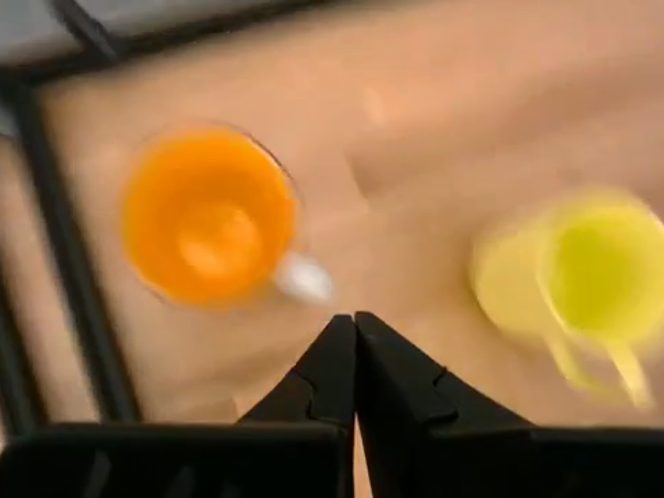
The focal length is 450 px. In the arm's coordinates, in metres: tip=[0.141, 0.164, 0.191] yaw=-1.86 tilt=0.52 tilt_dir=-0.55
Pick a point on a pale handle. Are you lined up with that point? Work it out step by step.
Pale handle: pixel (303, 281)
Going straight down, the gripper lands at: (273, 325)
Error right in the picture ~ 0.009 m
Error up in the picture ~ 0.023 m
Picture right, in the arm's axes = (cos(yaw), sin(yaw)) = (cos(-1.86), sin(-1.86)) = (-0.285, -0.958)
Picture up, in the arm's axes = (-sin(yaw), cos(yaw)) = (0.958, -0.285)
Move = error right * picture right + error up * picture up = 0.009 * (-0.285, -0.958) + 0.023 * (0.958, -0.285) = (0.019, -0.015) m
Goal = tip + move = (0.141, 0.164) + (0.019, -0.015) = (0.160, 0.149) m
Distance to move = sqrt(0.019**2 + (-0.015)**2) = 0.024 m
Lined up (within 0.02 m)? 0.024 >= 0.02, so no
